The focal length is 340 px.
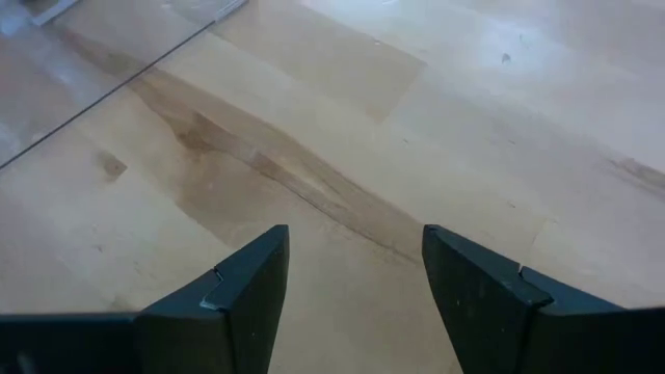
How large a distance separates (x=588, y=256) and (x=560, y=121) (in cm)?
6.2

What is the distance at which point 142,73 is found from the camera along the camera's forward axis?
19.1cm

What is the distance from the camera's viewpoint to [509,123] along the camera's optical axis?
0.157 m

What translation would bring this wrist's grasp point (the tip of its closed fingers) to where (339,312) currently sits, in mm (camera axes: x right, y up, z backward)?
(-7, -32, -27)

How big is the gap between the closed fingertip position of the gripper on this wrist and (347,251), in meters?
0.036

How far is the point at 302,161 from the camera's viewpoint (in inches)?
6.35

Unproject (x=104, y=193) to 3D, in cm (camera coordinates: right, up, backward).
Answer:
(-11.2, -0.4, -16.6)

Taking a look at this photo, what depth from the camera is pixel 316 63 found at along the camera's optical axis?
7.12 inches

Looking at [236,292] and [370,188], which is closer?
[236,292]

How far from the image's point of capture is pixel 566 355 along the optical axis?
0.051m

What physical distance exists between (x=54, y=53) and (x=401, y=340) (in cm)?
25.2

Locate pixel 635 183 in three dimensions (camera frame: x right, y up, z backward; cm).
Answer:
(12.8, 0.1, -14.1)

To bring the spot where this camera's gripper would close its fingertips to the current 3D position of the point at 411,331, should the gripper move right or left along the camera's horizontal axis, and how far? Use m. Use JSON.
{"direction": "right", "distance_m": 0.021}

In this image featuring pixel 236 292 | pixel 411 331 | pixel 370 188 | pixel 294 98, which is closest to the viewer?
pixel 236 292

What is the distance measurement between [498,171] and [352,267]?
3.03 inches

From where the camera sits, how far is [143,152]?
17.2 centimetres

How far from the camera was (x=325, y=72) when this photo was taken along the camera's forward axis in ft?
0.585

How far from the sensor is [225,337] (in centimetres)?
5.8

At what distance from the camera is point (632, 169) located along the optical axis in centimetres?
14.3

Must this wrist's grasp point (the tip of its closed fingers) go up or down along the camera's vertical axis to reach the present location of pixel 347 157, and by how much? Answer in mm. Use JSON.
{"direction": "up", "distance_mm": 32}

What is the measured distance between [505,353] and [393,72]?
14.2cm

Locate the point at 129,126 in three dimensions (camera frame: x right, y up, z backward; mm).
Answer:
(-108, 32, -179)

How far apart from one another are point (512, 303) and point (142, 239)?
15.2 centimetres

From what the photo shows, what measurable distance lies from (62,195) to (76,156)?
2.2 centimetres

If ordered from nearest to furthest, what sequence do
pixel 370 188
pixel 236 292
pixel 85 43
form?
pixel 236 292
pixel 370 188
pixel 85 43

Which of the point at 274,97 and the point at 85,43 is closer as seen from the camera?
the point at 274,97

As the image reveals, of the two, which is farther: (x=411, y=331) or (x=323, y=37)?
(x=323, y=37)
